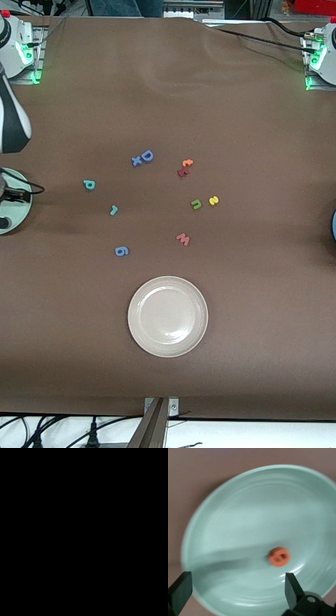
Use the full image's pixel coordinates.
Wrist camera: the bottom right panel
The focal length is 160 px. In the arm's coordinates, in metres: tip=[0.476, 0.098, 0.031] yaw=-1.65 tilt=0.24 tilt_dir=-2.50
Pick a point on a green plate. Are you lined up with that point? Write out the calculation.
Green plate: pixel (241, 518)
Where the gripper would land: (237, 560)
Offset right in the image ~ 0.007 m
Offset up in the image ~ 0.055 m
Image right, in the arm's axes = (cos(yaw), sin(yaw)) = (cos(-1.65), sin(-1.65)) = (-0.079, -0.997)
Image up, in the arm's axes = (-sin(yaw), cos(yaw)) = (0.997, -0.079)
Move = offset right * image right + offset up * image up = 0.007 * (-0.079, -0.997) + 0.055 * (0.997, -0.079) = (0.054, -0.011) m
New position = tip + move = (0.476, 0.098) + (0.054, -0.011) = (0.530, 0.087) m
Length of the move = sqrt(0.054**2 + (-0.011)**2) = 0.055 m
Lined up (within 0.02 m)? 0.055 >= 0.02, so no
